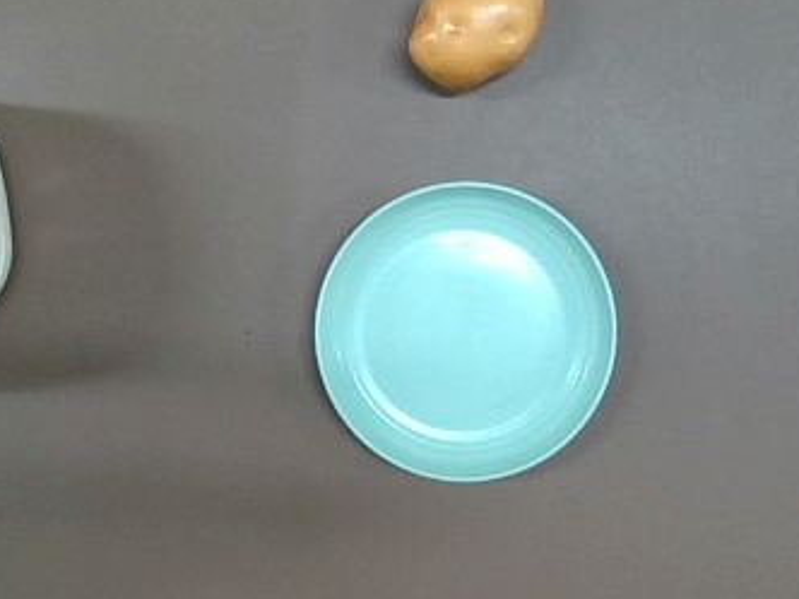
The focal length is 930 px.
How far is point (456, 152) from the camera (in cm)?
61.9
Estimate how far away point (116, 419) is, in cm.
64.8
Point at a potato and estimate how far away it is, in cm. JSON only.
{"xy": [477, 20], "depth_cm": 55.5}
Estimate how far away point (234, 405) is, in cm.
64.5
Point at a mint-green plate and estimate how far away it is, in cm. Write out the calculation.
Position in the image: (468, 304)
Endpoints: (316, 331), (614, 331)
Size in pixels = 614 - 316 = 298 px
Real size ≈ 19.7 cm
Distance = focal length × real size / size in pixels = 930 × 19.7 / 298 = 61.5 cm
